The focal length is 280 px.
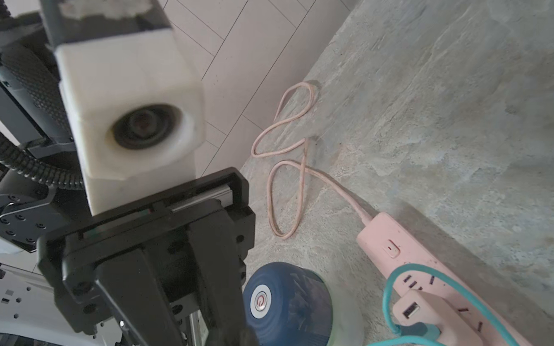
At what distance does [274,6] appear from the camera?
62.5cm

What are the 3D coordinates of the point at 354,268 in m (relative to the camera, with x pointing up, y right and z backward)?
(-0.108, 0.088, -0.351)

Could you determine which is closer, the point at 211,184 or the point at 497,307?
the point at 211,184

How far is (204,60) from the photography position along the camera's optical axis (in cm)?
61.6

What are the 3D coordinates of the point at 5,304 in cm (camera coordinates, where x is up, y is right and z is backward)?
(-15.9, -35.1, -29.9)

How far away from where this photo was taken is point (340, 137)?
1.531 feet

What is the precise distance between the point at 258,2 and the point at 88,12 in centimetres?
62.8

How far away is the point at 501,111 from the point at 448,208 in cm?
10.2

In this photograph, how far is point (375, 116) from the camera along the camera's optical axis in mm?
432

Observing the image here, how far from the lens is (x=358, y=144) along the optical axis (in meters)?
0.433

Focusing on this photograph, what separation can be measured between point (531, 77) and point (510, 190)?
0.111 metres

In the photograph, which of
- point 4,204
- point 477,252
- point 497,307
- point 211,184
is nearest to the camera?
point 211,184

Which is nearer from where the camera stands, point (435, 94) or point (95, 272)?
point (95, 272)

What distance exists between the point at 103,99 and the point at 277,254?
422mm

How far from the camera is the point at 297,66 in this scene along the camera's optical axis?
2.279 feet

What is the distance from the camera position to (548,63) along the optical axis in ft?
1.017

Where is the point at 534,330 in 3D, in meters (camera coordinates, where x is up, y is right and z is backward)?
(-0.108, 0.184, -0.235)

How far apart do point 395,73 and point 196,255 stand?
1.364 feet

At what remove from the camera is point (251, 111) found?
700 millimetres

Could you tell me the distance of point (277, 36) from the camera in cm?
65.2

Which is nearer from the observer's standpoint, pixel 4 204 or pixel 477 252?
pixel 4 204

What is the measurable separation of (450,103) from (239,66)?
43.6 centimetres

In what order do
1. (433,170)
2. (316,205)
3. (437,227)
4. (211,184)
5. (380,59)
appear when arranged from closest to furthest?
(211,184), (437,227), (433,170), (316,205), (380,59)
